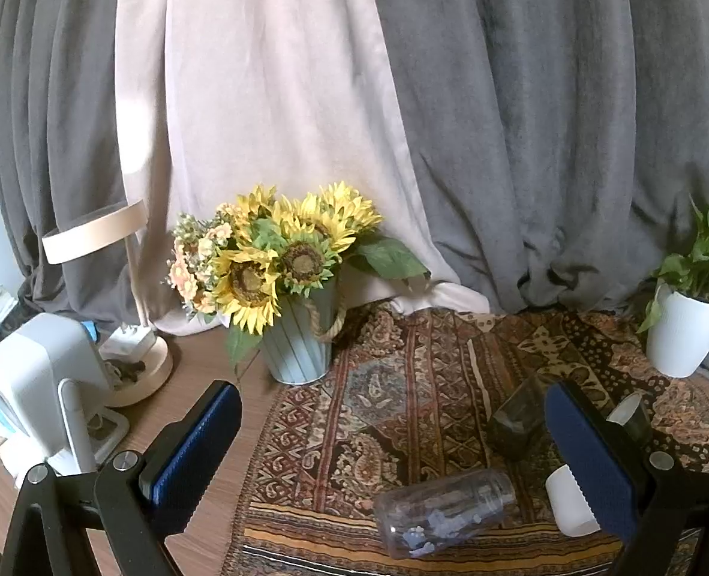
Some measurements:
**Is the point at column 604, row 290 more in the foreground than the lamp?**
No.

**Quick one: depth of the white cup located at column 571, row 507 in mm? Leave out the unit.**
253

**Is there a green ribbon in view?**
No.

**What's the distance to the point at column 630, row 455 from the camera position in mm? Leave out the unit.**
60

**Point to a green plant, then give the depth in mm.**
column 685, row 333, 369 millimetres

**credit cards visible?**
No.

**Depth estimate for the point at column 132, row 95, please. (in mm) Leave out the unit.**
489

